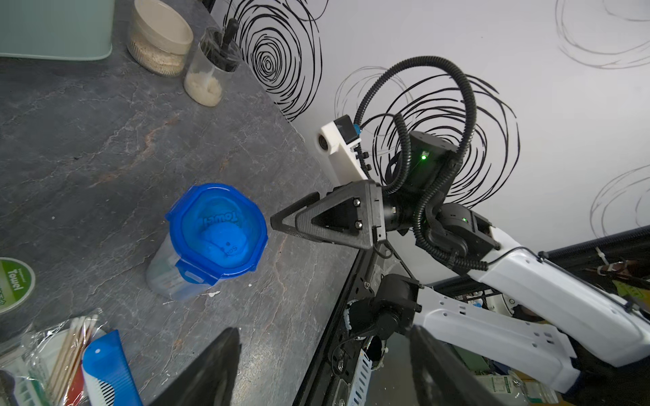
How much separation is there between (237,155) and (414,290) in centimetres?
40.3

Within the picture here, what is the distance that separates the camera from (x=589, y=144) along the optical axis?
1.436 feet

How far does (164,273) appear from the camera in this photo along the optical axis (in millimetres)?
225

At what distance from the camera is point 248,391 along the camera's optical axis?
0.295 m

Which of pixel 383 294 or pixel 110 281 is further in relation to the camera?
pixel 383 294

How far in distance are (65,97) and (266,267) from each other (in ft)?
1.115

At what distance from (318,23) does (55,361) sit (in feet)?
2.181

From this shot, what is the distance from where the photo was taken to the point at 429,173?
0.879 ft

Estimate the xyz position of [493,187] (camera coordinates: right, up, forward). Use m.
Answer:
(0.403, 0.039, 0.536)

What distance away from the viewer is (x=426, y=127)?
0.534 metres

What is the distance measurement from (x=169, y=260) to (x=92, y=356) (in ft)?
0.376

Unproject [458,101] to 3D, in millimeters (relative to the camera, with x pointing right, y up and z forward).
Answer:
(291, 210, 488)

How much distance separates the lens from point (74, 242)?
0.241 metres

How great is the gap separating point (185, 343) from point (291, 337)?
0.155 metres

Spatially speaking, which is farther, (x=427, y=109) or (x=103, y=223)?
(x=427, y=109)

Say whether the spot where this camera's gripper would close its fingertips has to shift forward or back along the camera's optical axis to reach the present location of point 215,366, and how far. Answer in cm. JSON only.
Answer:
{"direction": "back", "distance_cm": 2.2}

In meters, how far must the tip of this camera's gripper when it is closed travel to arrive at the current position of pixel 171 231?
0.149

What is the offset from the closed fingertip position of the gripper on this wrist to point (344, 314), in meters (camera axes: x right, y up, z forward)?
(0.042, -0.150, 0.352)

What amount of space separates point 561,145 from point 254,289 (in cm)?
64.0

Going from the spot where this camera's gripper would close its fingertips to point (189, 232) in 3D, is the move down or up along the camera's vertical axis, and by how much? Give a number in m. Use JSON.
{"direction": "up", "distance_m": 0.030}

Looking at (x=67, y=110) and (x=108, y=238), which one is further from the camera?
(x=67, y=110)

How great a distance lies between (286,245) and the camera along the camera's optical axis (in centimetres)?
43.7

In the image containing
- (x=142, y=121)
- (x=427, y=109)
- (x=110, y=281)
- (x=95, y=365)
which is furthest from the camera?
(x=427, y=109)

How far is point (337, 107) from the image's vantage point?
23.57 inches

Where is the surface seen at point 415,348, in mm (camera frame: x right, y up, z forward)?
(36, -52, 88)

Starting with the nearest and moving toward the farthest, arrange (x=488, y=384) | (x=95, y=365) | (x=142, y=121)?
(x=95, y=365) → (x=142, y=121) → (x=488, y=384)

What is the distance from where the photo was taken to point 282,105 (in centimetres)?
65.9
